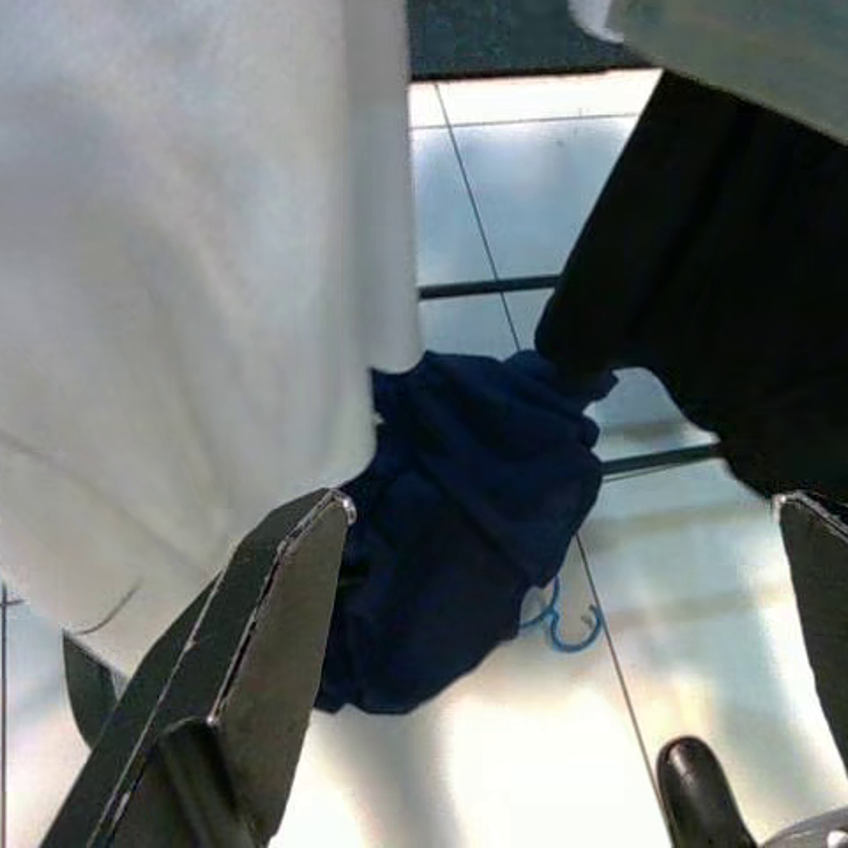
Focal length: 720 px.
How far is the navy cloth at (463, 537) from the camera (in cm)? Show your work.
Real size: about 32.7 cm
Endpoints: (442, 689), (490, 357)
Size in the image = sqrt((490 - 442)^2 + (689 - 357)^2) = 335 px
Depth = focal length * real size / size in the image = 720 * 32.7 / 335 = 70.3 cm
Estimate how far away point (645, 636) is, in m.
0.762
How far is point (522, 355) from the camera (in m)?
0.755
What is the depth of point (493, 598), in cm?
68.9
